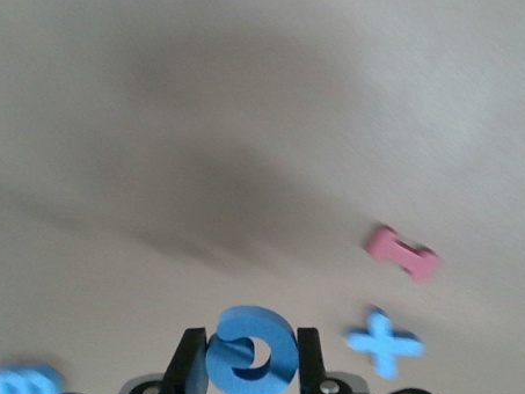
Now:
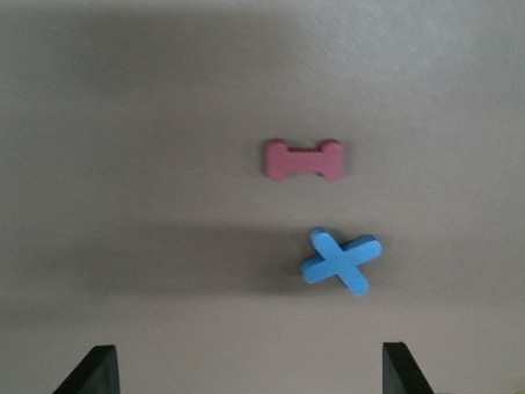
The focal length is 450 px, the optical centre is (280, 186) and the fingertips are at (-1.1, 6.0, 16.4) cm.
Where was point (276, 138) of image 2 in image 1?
[390, 227]
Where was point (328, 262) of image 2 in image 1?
[374, 340]
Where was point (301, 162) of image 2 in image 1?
[400, 255]
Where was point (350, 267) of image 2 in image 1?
[389, 352]
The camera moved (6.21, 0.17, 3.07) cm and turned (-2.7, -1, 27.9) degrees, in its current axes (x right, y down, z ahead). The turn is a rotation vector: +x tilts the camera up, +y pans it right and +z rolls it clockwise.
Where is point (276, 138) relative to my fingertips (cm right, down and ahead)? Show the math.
Same point in image 1: (390, 227)
Lens distortion: small
With the camera's turn undone = (390, 227) rotated by (2.7, 1, -27.9) degrees = (399, 148)
Shift in x = 399 − 276 = 123 px
Pixels from centre = 399 − 280 = 119 px
Depth = (focal length × move right − pixels from centre × move ahead) / shift = (450 × 6.21 − 119 × 3.07) / 123 = (2794.5 − 365.33) / 123 = 2429.17 / 123 = 19.7 cm
Right of the camera = (x − centre x) × depth / focal length = (276 − 280) × 19.7 / 450 = -0.2 cm
Down from the camera = (y − centre y) × depth / focal length = (138 − 186) × 19.7 / 450 = -2.1 cm
From the fingertips = (right, down, depth) − fingertips = (-0.2, -2.1, 19.7) − (-1.1, 6.0, 16.4) = (0.9, -8.1, 3.3) cm
Would closing now pinch that exact spot? no
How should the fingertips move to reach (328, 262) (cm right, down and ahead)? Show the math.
Same point in image 1: (374, 340)
Lens distortion: small
With the camera's turn undone = (374, 340) rotated by (2.7, 1, -27.9) degrees = (437, 255)
Shift in x = 437 − 328 = 109 px
Pixels from centre = 437 − 280 = 157 px
Depth = (focal length × move right − pixels from centre × move ahead) / shift = (450 × 6.21 − 157 × 3.07) / 109 = (2794.5 − 481.99) / 109 = 2312.51 / 109 = 21.2 cm
Right of the camera = (x − centre x) × depth / focal length = (328 − 280) × 21.2 / 450 = 2.3 cm
Down from the camera = (y − centre y) × depth / focal length = (262 − 186) × 21.2 / 450 = 3.6 cm
From the fingertips = (right, down, depth) − fingertips = (2.3, 3.6, 21.2) − (-1.1, 6.0, 16.4) = (3.4, -2.4, 4.8) cm
Would closing now pinch that exact spot? no
